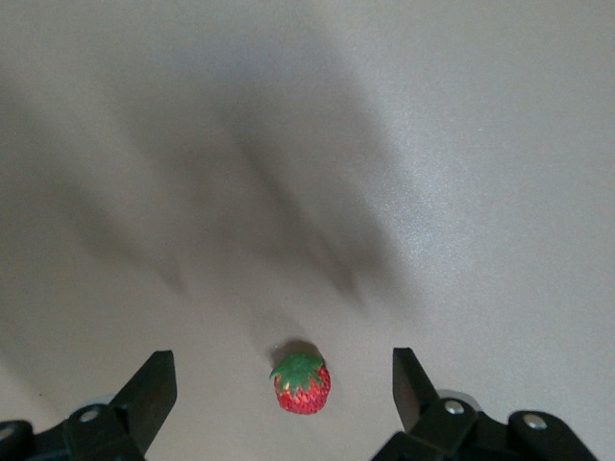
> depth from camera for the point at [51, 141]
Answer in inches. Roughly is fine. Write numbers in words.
seven inches
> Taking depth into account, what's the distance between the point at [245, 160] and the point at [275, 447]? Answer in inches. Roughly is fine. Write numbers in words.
seven inches
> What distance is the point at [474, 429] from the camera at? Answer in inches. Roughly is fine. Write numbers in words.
four inches
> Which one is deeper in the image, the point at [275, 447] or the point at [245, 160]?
the point at [275, 447]
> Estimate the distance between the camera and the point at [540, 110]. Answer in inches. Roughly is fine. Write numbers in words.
seven inches
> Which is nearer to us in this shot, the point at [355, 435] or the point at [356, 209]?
the point at [356, 209]
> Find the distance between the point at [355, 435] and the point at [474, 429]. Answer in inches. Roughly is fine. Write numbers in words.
five inches
